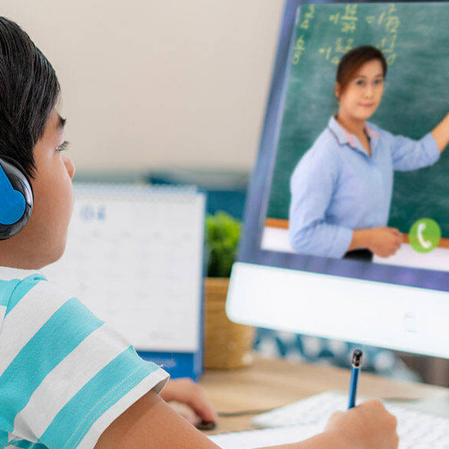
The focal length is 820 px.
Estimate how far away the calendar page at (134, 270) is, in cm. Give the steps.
Endpoints: (172, 186), (172, 377)
True span ≈ 27.0 cm
Span in the image = 377 − 186 = 191 px
Depth = focal length × true span ÷ span in the image = 820 × 27.0 ÷ 191 = 115.9 cm
